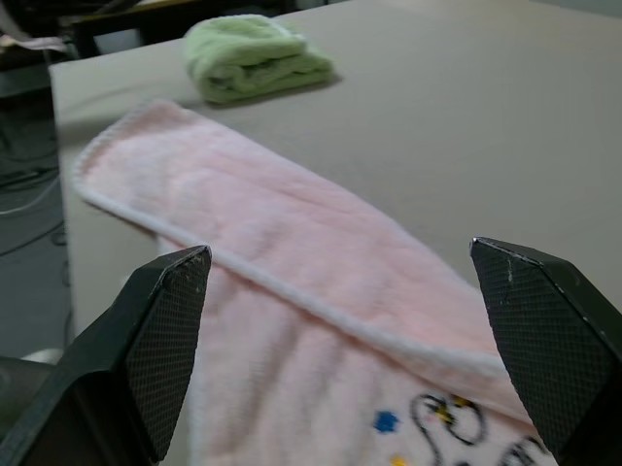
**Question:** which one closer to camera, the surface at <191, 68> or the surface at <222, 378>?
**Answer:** The surface at <222, 378> is the nearer one.

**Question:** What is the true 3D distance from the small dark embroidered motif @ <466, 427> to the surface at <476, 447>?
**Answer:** 0.8cm or so.

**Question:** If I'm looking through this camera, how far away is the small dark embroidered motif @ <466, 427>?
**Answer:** Somewhere near 16.6cm.

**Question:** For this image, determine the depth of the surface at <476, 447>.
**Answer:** Estimated at 16.0cm.

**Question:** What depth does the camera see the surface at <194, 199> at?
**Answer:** It's about 30.4cm away.

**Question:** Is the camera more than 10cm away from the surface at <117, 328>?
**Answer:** No

